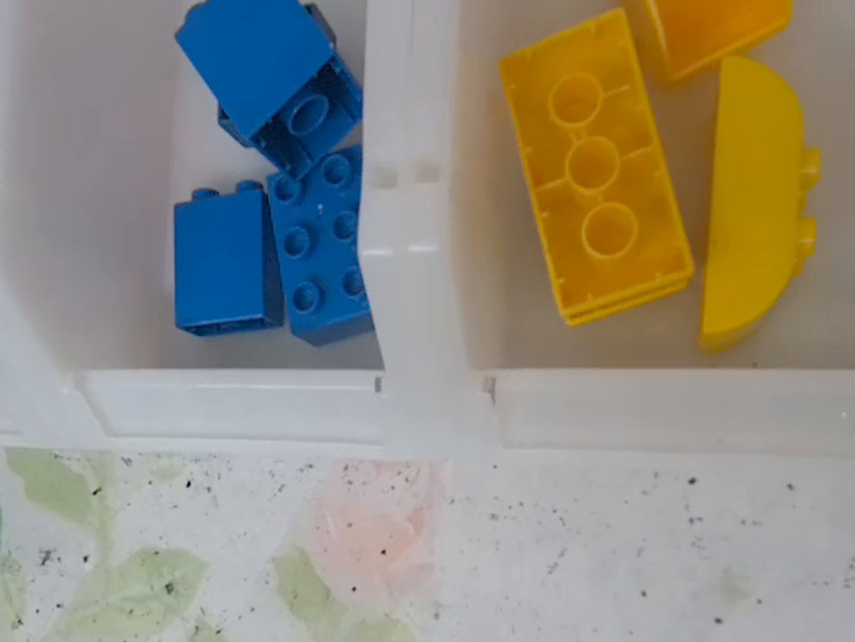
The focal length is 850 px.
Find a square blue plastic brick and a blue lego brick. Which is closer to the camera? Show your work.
Square blue plastic brick: pixel (254, 37), depth ≈ 22.4 cm
Blue lego brick: pixel (228, 291), depth ≈ 26.6 cm
Compare the depths: 22.4 < 26.6
Answer: square blue plastic brick
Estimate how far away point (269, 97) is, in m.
0.221
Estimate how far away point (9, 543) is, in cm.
31.1
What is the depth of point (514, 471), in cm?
25.3
